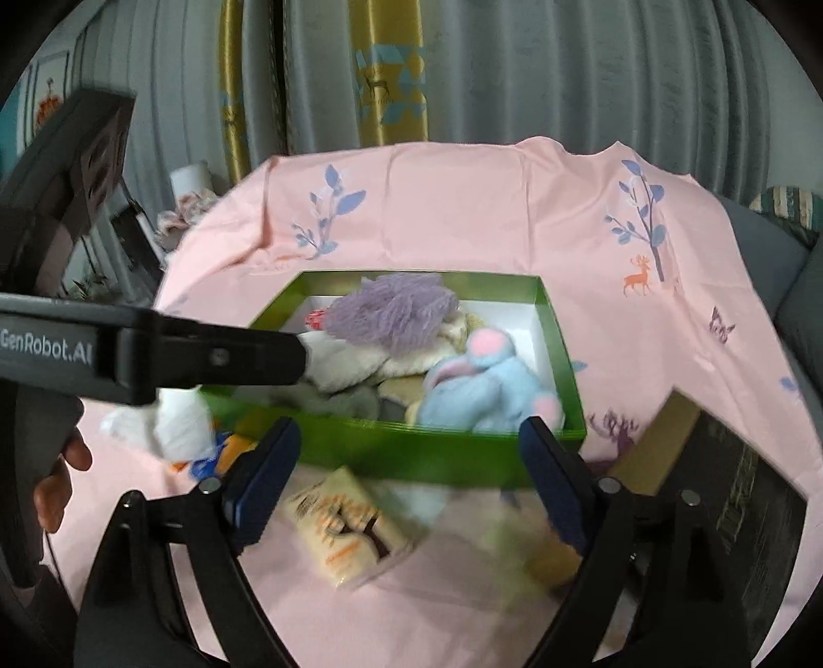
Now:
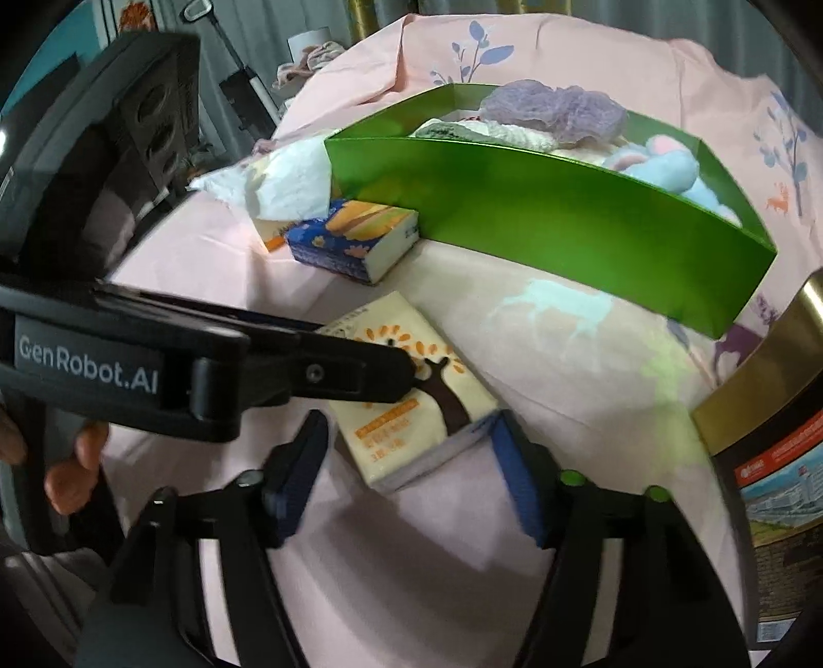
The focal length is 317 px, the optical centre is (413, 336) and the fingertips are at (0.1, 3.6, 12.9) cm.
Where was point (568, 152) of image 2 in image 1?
[397, 364]
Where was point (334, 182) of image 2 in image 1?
[213, 418]
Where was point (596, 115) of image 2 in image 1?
[421, 319]
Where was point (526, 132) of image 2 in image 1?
[358, 352]
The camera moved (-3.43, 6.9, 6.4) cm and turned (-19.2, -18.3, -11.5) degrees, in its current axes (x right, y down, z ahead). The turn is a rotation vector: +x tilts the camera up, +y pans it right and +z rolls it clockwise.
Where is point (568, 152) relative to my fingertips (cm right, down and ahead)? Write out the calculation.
Match in image 1: (397, 364)
Lens distortion: too large to triangulate
Depth by eye ≈ 16.7 cm
Right of the camera ≈ 10.4 cm
Down from the camera ≈ -12.3 cm
From the fingertips = (right, down, depth) - fingertips = (10.4, -12.3, 16.7) - (0.1, 3.6, 12.9) = (10.3, -15.9, 3.8) cm
Would closing now pinch that exact spot? no
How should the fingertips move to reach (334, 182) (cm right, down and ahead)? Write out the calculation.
Match in image 1: (213, 418)
Lens distortion: too large to triangulate
Depth by eye ≈ 20.3 cm
Right of the camera ≈ -5.7 cm
Down from the camera ≈ -11.0 cm
From the fingertips = (right, down, depth) - fingertips = (-5.7, -11.0, 20.3) - (0.1, 3.6, 12.9) = (-5.8, -14.6, 7.4) cm
Would closing now pinch that exact spot? no
